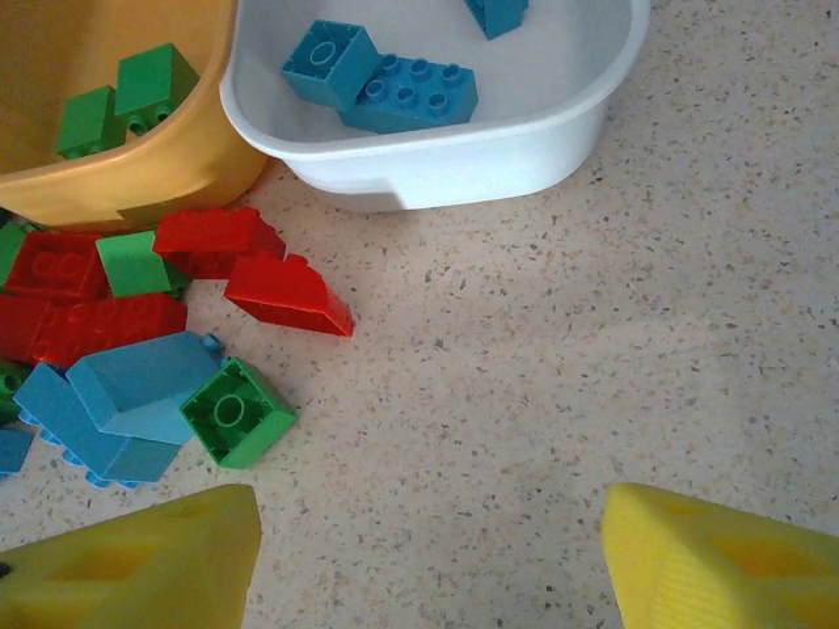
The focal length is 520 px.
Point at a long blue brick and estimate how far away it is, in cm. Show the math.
Position in the image: (133, 387)
Opposite edges: (132, 436), (148, 341)
Size in pixels = √((148 - 132)² + (436 - 341)²) = 96 px
Physical size ≈ 3.9 cm
Depth = focal length · physical size / size in pixels = 520 · 3.9 / 96 = 21.1 cm
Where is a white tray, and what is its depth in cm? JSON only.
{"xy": [548, 75], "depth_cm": 24.8}
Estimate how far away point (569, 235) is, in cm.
22.2
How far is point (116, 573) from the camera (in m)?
0.07
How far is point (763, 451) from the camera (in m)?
0.18
